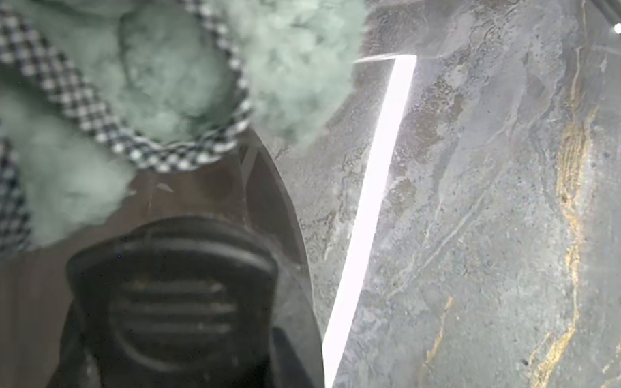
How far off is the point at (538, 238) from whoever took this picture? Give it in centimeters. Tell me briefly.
In camera coordinates, the point at (538, 238) has a depth of 35 centimeters.
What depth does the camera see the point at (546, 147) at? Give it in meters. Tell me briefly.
Measured from the camera, the point at (546, 147) is 0.35 meters away.
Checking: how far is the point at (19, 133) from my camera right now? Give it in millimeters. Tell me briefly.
The camera sees the point at (19, 133) at a depth of 71 millimeters.
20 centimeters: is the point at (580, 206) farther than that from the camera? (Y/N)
Y.
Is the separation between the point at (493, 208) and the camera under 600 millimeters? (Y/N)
Y.
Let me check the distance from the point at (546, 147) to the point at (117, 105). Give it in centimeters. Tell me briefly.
The point at (546, 147) and the point at (117, 105) sit about 33 centimeters from each other.
